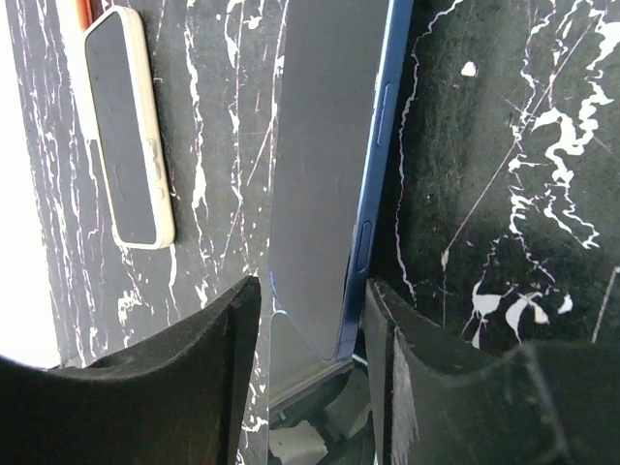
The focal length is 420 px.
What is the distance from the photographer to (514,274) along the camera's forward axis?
12.6 centimetres

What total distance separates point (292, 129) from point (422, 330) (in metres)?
0.107

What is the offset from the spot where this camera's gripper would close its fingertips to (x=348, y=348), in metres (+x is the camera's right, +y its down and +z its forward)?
(0.015, 0.026, 0.014)

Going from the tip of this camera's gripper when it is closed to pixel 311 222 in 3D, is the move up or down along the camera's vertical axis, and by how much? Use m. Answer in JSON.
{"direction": "up", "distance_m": 0.023}

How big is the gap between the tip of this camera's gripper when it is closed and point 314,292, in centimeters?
2.1

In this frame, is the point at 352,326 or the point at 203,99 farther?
the point at 203,99

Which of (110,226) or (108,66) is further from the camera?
(110,226)

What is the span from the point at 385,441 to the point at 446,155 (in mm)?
88

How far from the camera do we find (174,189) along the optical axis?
271 mm

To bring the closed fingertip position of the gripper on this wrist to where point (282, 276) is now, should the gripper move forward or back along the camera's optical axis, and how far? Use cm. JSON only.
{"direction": "forward", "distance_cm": 4.2}

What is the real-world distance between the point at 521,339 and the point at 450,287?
0.027m

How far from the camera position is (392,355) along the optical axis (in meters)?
0.087

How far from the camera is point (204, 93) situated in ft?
0.750

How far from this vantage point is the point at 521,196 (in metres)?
0.120

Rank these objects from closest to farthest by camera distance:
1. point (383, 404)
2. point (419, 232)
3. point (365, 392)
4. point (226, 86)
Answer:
1. point (383, 404)
2. point (419, 232)
3. point (365, 392)
4. point (226, 86)

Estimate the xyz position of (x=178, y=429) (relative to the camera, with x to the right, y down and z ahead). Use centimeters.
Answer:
(-2.2, 3.3, 7.0)

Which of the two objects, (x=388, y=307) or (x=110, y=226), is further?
(x=110, y=226)

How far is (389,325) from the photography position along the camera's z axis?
0.095m

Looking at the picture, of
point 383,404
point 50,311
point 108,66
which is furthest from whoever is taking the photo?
point 50,311

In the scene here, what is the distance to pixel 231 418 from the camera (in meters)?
0.106

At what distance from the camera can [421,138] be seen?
0.141 meters

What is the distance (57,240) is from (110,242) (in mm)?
170

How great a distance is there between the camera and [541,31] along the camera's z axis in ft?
0.359

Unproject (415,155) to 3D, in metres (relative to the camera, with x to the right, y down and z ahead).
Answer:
(0.037, -0.027, 0.144)

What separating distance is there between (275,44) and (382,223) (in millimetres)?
92

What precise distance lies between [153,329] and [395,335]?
0.291m

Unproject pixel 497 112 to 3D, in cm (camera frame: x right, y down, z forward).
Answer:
(5.6, -3.5, 12.2)
